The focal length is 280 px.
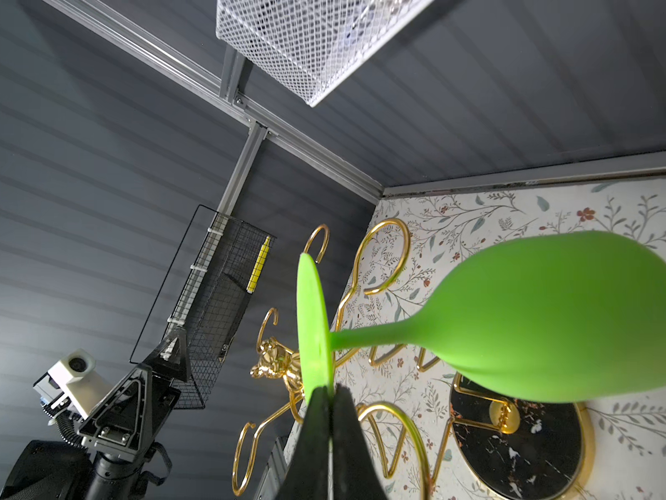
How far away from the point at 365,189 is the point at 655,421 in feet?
2.24

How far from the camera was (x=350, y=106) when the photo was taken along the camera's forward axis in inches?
20.34

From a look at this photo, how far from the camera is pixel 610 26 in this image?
0.786ft

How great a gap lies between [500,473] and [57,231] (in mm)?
833

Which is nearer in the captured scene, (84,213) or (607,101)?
(607,101)

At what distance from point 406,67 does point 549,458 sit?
45.8 cm

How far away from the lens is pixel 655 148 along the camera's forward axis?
33.6 cm

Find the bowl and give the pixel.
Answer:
(553, 316)

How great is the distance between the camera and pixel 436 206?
23.41 inches

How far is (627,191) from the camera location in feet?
1.08

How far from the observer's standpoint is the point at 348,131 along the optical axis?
61.3 cm

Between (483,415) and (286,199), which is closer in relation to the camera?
(483,415)

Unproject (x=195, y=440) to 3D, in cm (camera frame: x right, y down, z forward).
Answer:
(-35.2, 45.7, 72.8)

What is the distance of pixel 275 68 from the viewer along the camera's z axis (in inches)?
10.60

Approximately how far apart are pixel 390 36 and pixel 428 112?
0.30 metres

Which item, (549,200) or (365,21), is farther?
(549,200)

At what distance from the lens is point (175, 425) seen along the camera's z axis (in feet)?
2.30

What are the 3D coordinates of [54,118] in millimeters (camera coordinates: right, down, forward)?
(-548, -244, 544)

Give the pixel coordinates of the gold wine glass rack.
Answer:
(518, 450)
